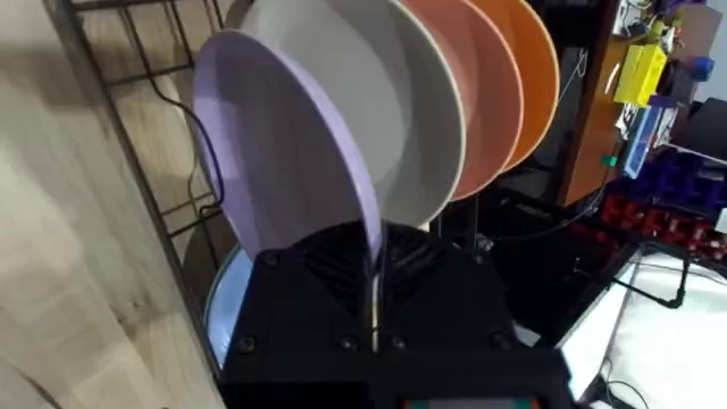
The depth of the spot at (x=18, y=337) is twenty-seven centimetres.
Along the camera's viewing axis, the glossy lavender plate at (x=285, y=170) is twenty-three centimetres out.
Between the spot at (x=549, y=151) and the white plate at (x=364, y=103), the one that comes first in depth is the white plate at (x=364, y=103).
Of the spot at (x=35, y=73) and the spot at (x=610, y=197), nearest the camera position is the spot at (x=35, y=73).
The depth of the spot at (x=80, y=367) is thirty centimetres.
